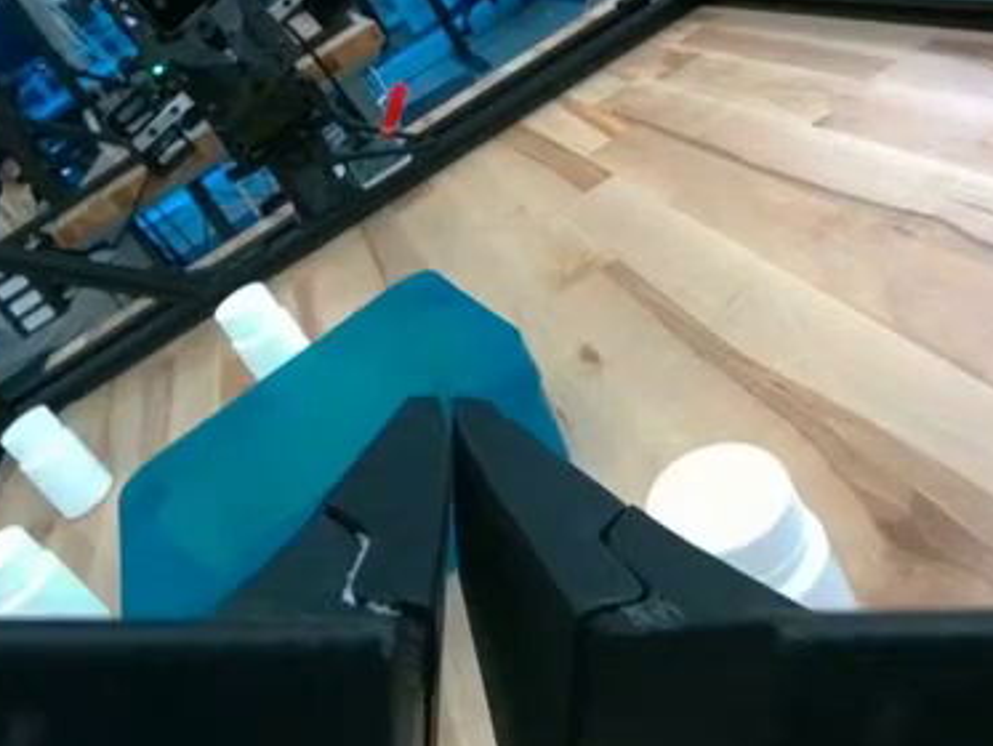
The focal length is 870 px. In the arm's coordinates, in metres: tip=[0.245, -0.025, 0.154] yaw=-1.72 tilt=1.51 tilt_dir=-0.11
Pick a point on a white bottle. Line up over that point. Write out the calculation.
White bottle: at (725, 499)
Spot straight below the gripper: below the picture
Gap right in the picture ≈ 0.023 m
Gap up in the picture ≈ 0.082 m
Picture right, in the arm's axes = (cos(yaw), sin(yaw)) = (cos(-1.72), sin(-1.72)) = (-0.149, -0.989)
Picture up, in the arm's axes = (-sin(yaw), cos(yaw)) = (0.989, -0.149)
Move = gap right × picture right + gap up × picture up = 0.023 × (-0.149, -0.989) + 0.082 × (0.989, -0.149) = (0.078, -0.035) m
New position = tip + move = (0.245, -0.025) + (0.078, -0.035) = (0.323, -0.060) m
Length of the move = √(0.078² + (-0.035)²) = 0.085 m
Lined up before the move (within 0.02 m)? 0.085 ≥ 0.02, so no
